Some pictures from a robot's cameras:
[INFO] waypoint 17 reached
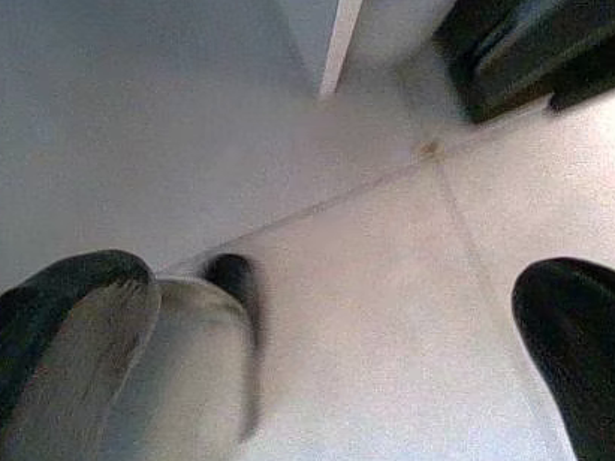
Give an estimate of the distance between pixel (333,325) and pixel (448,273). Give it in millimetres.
~133 mm
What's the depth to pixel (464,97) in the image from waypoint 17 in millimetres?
~609 mm
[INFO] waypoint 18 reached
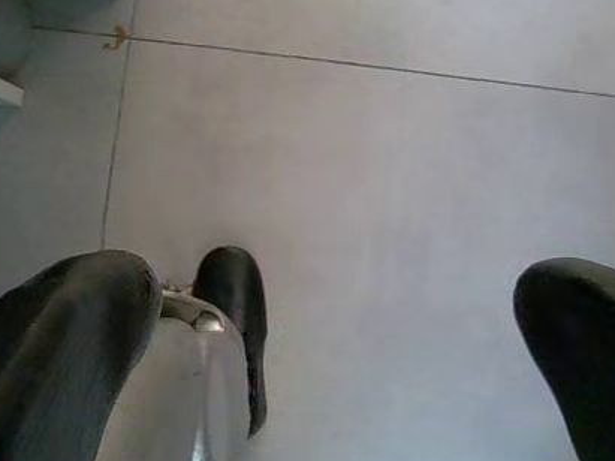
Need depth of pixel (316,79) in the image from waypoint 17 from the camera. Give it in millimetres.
~583 mm
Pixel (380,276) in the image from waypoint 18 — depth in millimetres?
~638 mm
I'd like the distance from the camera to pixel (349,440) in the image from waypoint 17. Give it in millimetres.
~642 mm
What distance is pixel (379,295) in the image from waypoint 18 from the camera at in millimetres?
~639 mm
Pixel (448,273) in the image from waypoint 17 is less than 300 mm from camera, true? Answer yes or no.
no
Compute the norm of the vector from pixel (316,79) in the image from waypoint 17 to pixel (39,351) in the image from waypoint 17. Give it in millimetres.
~542 mm
